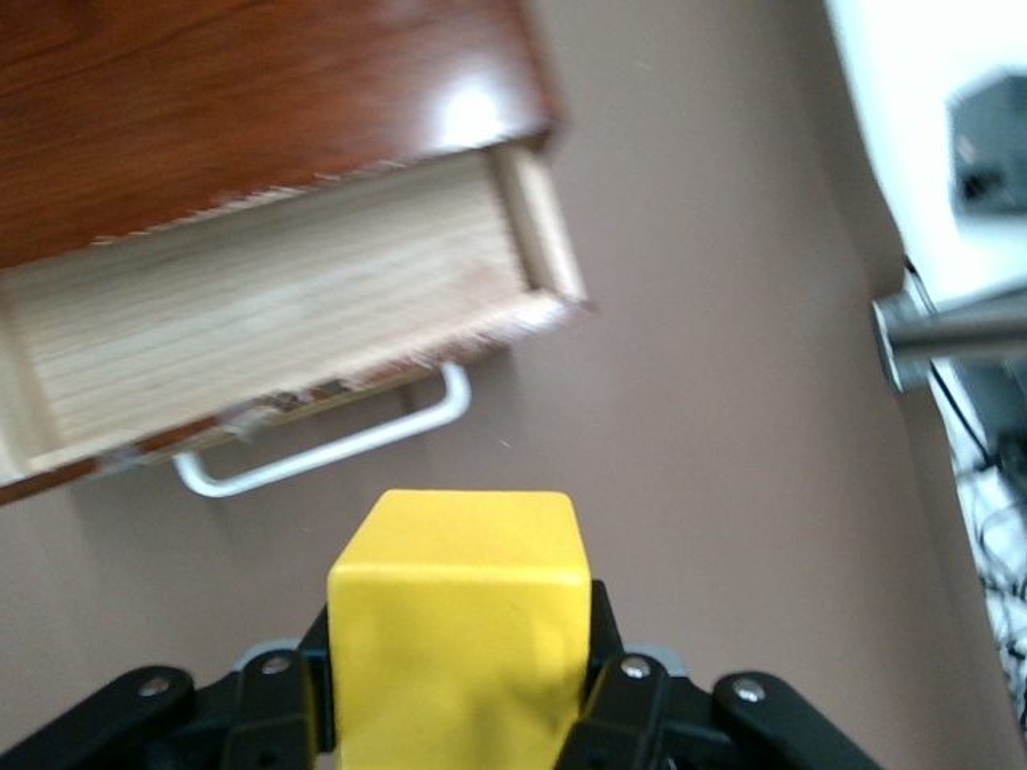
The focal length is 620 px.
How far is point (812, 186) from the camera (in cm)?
58.6
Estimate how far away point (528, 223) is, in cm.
39.5
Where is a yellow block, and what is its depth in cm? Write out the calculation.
Location: (461, 589)
Edges: (331, 630), (588, 630)
Size in pixels = 588 - 331 = 257 px
Physical size ~ 5.1 cm
Distance from the camera = focal length * physical size / size in pixels = 620 * 5.1 / 257 = 12.3 cm
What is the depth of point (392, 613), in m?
0.122
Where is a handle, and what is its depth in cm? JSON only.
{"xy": [215, 490], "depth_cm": 37.3}
